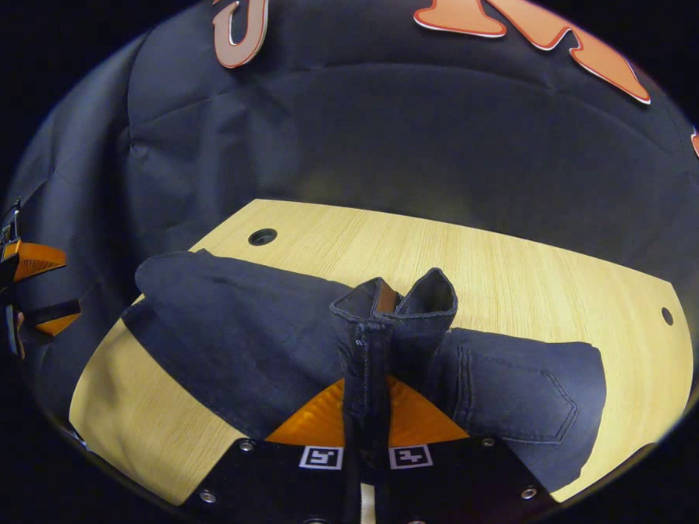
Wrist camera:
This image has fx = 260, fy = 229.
The spot at (466,444): less than 2.4 centimetres from camera? -> No.
So how far away from us is the back pocket at pixel (516,397) in this picture? Measure in centimetres. -> About 13.9 centimetres from the camera.
Tell me: the spot at (341,414) or the counter at pixel (523,272), which is nearer the camera? -> Pretty sure it's the spot at (341,414).
Quick one: depth of the spot at (182,181)? Measure in centimetres. -> Depth: 35.8 centimetres.
Can you tell how much farther the camera is from the spot at (296,236) than from the spot at (516,299)? Measure in centimetres. -> 12.5 centimetres farther.
Distance, the back pocket at pixel (516,397) to the counter at pixel (523,272)? Measure in centimetres. -> Looks like 23.5 centimetres.
what is distance between the spot at (182,181) and the spot at (516,299)
Measure in centimetres. -> Close to 57.2 centimetres.
